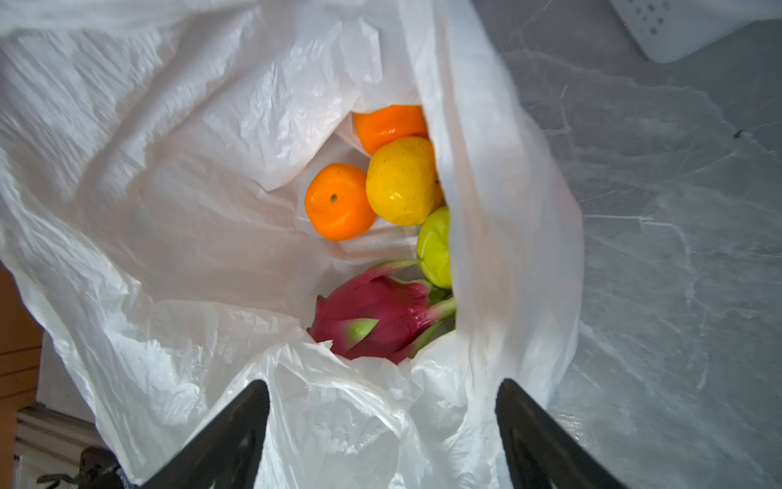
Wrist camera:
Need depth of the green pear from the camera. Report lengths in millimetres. 228 mm.
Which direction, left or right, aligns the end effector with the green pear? Right.
